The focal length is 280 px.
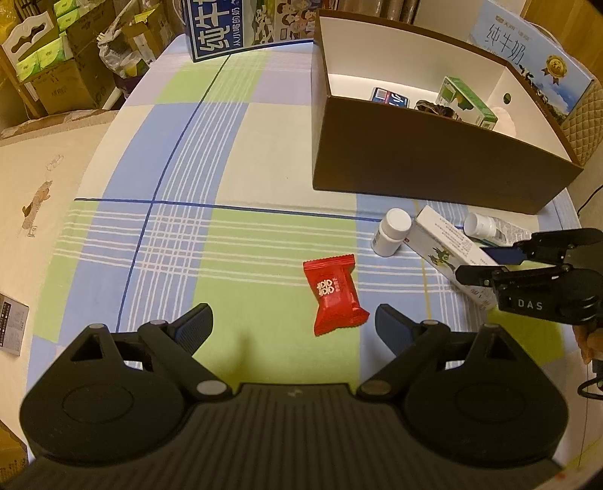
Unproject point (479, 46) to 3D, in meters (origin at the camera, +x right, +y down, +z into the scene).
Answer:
(0.396, -0.416, 0.397)

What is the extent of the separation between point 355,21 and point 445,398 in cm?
43.8

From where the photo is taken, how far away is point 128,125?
32.9 cm

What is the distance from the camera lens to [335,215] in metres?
0.285

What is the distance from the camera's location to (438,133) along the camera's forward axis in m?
0.206

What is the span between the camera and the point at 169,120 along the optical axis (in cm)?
33.5

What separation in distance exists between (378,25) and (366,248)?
32.7 cm

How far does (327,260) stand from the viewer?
0.253 metres

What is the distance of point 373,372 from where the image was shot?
0.708ft

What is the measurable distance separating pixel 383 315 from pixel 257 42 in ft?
1.654

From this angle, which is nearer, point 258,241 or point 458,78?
point 258,241

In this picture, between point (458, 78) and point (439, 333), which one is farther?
point (458, 78)

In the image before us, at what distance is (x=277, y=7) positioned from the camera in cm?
36.3

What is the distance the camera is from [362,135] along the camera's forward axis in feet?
0.720

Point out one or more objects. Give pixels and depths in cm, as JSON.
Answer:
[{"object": "small white pill bottle", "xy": [392, 232], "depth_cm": 23.5}, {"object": "green-and-white packet", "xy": [469, 100], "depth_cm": 30.9}, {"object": "red sweet wrapper", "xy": [334, 294], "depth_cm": 22.5}]

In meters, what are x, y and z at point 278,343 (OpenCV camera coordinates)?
(-0.014, 0.087, 0.224)

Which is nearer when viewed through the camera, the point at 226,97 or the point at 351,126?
the point at 351,126

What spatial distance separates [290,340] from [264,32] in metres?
0.492
